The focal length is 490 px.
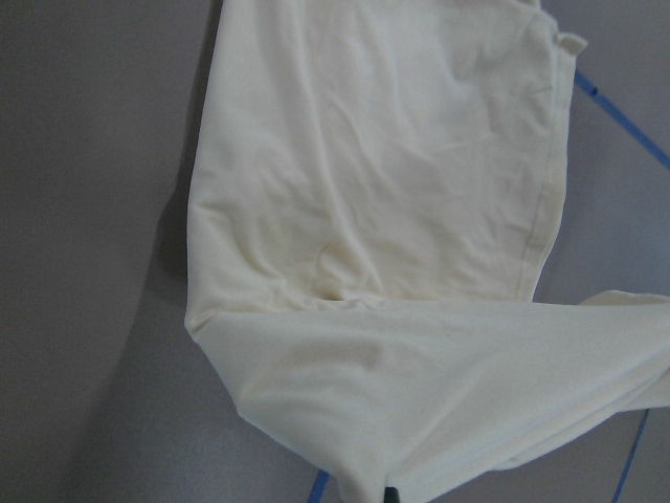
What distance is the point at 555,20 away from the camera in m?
0.37

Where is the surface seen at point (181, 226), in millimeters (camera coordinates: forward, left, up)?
(262, 83, 15)

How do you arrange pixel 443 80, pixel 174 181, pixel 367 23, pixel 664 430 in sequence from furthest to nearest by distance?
pixel 664 430 > pixel 443 80 > pixel 367 23 > pixel 174 181

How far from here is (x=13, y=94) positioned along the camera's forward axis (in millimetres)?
217

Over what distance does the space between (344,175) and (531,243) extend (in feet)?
0.59

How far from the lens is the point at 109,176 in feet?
0.79

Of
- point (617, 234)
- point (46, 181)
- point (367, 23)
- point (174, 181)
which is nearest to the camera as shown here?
point (46, 181)

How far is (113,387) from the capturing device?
0.847ft

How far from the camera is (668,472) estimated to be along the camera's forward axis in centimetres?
57.3

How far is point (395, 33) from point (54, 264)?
24.0cm

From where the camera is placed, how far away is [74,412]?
0.25 m

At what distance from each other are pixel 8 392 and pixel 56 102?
14.1 centimetres

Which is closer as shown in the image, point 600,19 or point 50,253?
point 50,253

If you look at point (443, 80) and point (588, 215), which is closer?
point (443, 80)

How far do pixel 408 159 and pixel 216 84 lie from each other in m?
0.13

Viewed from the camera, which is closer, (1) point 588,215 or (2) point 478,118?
(2) point 478,118

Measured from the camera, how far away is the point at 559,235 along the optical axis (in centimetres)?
41.3

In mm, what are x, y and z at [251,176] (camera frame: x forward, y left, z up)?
(271, 47, 43)

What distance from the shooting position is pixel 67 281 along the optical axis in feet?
0.79

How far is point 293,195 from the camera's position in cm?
28.4

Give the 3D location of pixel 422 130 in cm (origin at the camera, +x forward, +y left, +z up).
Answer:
(33.1, -5.9, 8.4)

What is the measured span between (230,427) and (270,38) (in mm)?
226

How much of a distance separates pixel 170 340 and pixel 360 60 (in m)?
0.20
